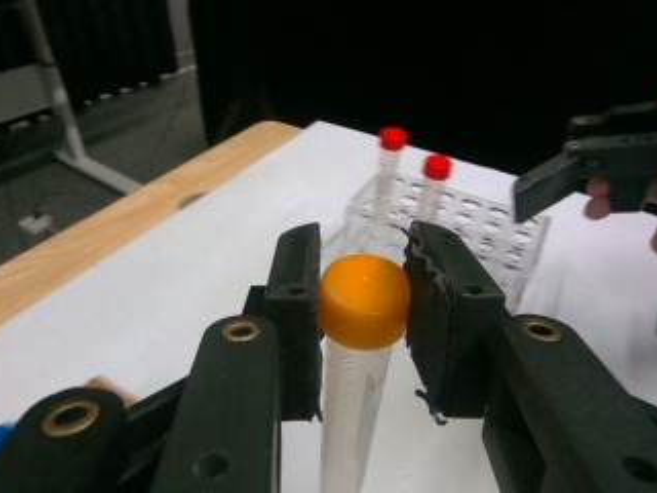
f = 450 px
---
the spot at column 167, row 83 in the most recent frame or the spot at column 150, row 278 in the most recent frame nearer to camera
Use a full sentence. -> Of the two, the spot at column 167, row 83 in the most recent frame and the spot at column 150, row 278 in the most recent frame, the one nearest the camera is the spot at column 150, row 278 in the most recent frame.
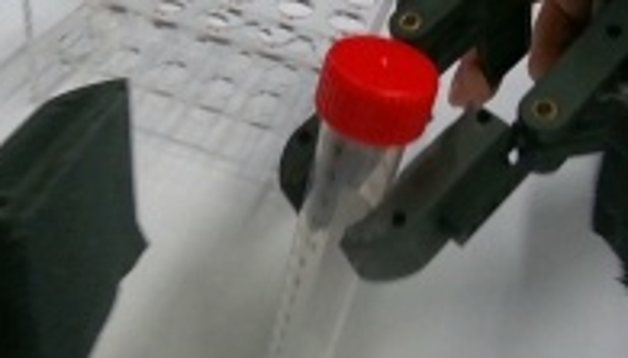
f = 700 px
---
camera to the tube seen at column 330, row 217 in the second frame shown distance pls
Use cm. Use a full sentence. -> The tube seen at column 330, row 217 in the second frame shown is at a depth of 14.0cm.
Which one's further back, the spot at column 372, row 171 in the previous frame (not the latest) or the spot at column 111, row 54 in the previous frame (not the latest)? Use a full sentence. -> Comparing the spot at column 111, row 54 in the previous frame (not the latest) and the spot at column 372, row 171 in the previous frame (not the latest), the more distant object is the spot at column 111, row 54 in the previous frame (not the latest).
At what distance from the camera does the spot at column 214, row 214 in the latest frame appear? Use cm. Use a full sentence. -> In camera coordinates, the spot at column 214, row 214 in the latest frame has a depth of 30.4cm.
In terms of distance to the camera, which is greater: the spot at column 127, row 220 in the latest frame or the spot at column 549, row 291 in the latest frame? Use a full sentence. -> Comparing how far the spot at column 127, row 220 in the latest frame and the spot at column 549, row 291 in the latest frame are from the camera, the farther is the spot at column 549, row 291 in the latest frame.
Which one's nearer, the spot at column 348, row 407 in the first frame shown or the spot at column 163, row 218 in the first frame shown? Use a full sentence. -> Out of the spot at column 348, row 407 in the first frame shown and the spot at column 163, row 218 in the first frame shown, closest to the camera is the spot at column 348, row 407 in the first frame shown.
